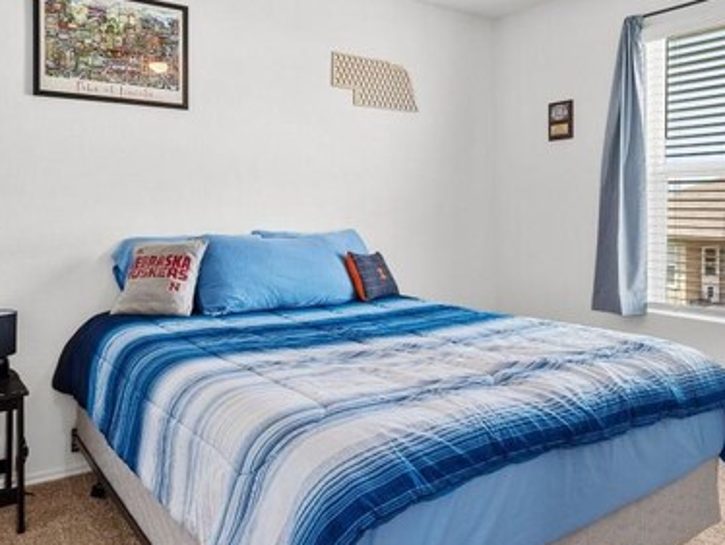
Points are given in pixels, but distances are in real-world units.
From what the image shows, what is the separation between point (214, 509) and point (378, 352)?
2.61 ft

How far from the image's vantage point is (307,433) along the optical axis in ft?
4.78

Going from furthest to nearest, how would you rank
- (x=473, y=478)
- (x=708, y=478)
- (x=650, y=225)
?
(x=650, y=225), (x=708, y=478), (x=473, y=478)

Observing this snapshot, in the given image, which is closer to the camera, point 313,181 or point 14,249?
point 14,249

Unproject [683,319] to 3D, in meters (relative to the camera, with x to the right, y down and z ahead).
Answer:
(1.74, 0.25, 3.48)

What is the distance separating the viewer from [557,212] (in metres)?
4.15

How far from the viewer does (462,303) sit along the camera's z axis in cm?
448

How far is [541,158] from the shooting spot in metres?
4.24

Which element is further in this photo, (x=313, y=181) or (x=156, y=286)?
(x=313, y=181)

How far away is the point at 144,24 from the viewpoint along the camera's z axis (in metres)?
3.16

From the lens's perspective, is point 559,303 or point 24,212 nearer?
point 24,212

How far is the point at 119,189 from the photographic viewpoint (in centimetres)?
317

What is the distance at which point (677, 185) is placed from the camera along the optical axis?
3544mm

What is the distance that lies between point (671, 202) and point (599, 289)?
2.08ft

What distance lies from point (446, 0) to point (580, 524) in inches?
134

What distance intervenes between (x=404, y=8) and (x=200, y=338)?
8.85 ft

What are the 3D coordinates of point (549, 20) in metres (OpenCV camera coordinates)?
(1.22, -1.65, 4.10)

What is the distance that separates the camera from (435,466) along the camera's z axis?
140 centimetres

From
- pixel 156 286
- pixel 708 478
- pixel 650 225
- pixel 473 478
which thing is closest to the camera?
pixel 473 478

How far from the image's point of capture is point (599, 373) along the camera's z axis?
1892 millimetres

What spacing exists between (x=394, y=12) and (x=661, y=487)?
3.17m

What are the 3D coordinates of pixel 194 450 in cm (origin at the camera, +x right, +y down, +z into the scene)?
(-43, 45, 172)

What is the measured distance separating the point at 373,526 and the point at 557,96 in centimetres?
347
